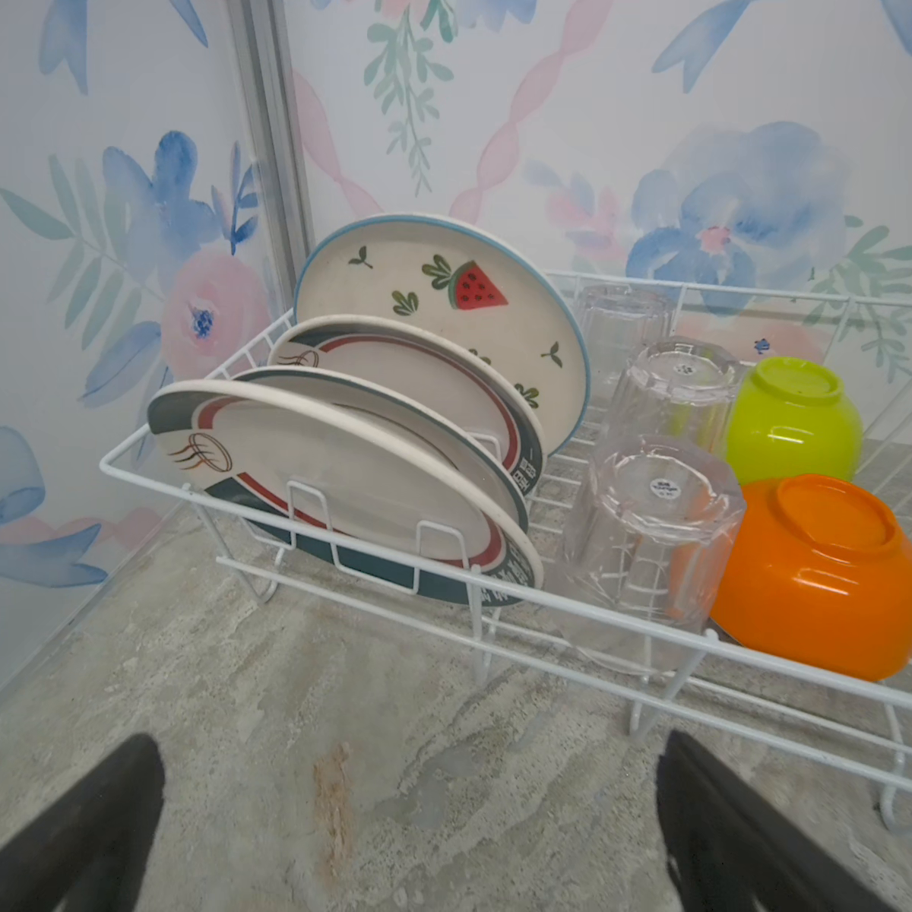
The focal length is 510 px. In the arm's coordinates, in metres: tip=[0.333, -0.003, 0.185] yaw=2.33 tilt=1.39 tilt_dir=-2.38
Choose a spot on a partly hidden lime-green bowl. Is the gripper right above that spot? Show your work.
Partly hidden lime-green bowl: at (794, 432)
Where the gripper would land: below the picture
Gap right in the picture ≈ 0.260 m
Gap up in the picture ≈ 0.240 m
Picture right, in the arm's axes = (cos(yaw), sin(yaw)) = (cos(2.33), sin(2.33)) = (-0.688, 0.725)
Picture up, in the arm's axes = (-sin(yaw), cos(yaw)) = (-0.725, -0.688)
Move = gap right × picture right + gap up × picture up = 0.260 × (-0.688, 0.725) + 0.240 × (-0.725, -0.688) = (-0.353, 0.023) m
Goal = tip + move = (0.333, -0.003) + (-0.353, 0.023) = (-0.020, 0.020) m
Length of the move = √((-0.353)² + 0.023²) = 0.354 m
Lined up (within 0.02 m)? 0.354 ≥ 0.02, so no
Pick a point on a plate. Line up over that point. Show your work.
Plate: at (419, 270)
Where the gripper would land: below the picture
Gap right in the picture ≈ 0.009 m
Gap up in the picture ≈ 0.258 m
Picture right, in the arm's axes = (cos(yaw), sin(yaw)) = (cos(2.33), sin(2.33)) = (-0.688, 0.725)
Picture up, in the arm's axes = (-sin(yaw), cos(yaw)) = (-0.725, -0.688)
Move = gap right × picture right + gap up × picture up = 0.009 × (-0.688, 0.725) + 0.258 × (-0.725, -0.688) = (-0.193, -0.171) m
Goal = tip + move = (0.333, -0.003) + (-0.193, -0.171) = (0.140, -0.174) m
Length of the move = √((-0.193)² + (-0.171)²) = 0.258 m
Already lined up (within 0.02 m)? 0.258 ≥ 0.02, so no
